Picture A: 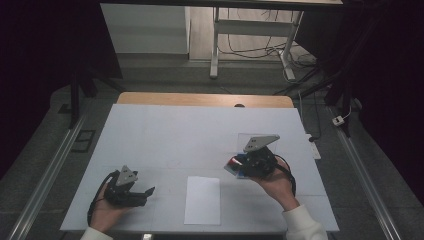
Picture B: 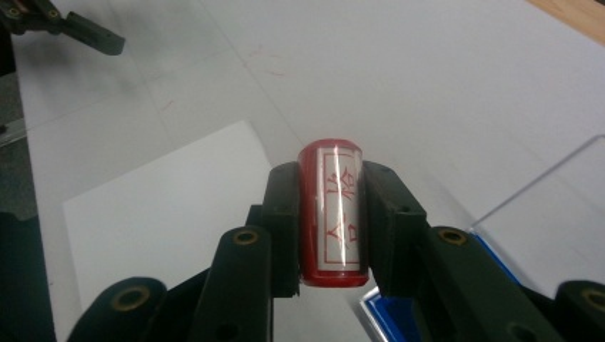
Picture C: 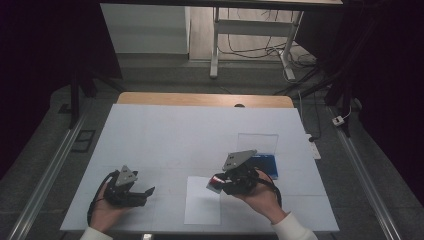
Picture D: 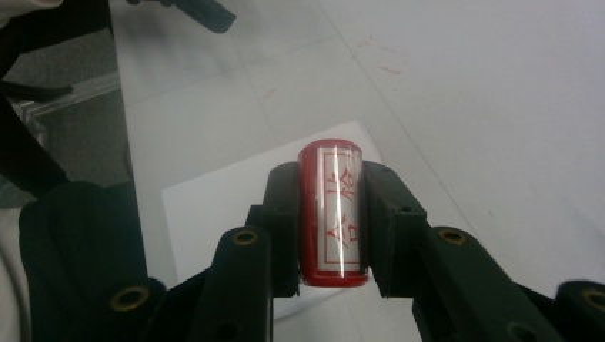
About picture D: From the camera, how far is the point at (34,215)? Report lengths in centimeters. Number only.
30.4
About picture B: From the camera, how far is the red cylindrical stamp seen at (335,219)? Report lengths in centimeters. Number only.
8.6
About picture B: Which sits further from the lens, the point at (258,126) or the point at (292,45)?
point at (292,45)
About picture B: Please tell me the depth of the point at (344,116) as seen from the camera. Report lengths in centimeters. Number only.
26.2
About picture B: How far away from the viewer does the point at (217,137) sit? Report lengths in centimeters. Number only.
25.4
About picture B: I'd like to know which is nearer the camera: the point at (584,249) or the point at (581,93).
point at (584,249)
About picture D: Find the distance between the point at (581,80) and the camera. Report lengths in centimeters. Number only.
24.1
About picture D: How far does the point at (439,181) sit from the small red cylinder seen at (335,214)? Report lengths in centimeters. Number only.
14.9
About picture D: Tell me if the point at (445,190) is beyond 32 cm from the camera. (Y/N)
N.
